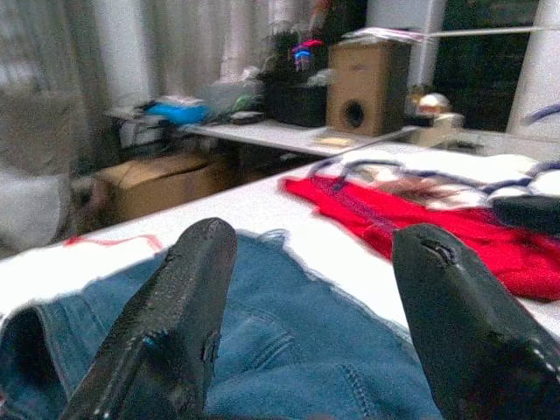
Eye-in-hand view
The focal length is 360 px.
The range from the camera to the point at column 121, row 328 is 6.1 cm.
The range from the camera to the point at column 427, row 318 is 8.1 cm.
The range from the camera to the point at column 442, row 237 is 8.3 cm.
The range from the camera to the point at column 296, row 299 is 36.1 cm.
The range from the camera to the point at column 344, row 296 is 38.3 cm.
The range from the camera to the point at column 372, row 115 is 122.0 cm.
